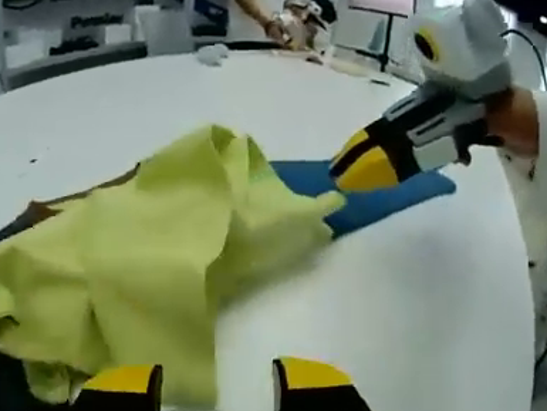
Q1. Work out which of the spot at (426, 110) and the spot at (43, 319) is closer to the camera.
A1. The spot at (43, 319)

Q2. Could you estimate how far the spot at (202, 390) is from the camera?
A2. 5.0 in

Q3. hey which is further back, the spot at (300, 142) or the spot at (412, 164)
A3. The spot at (300, 142)

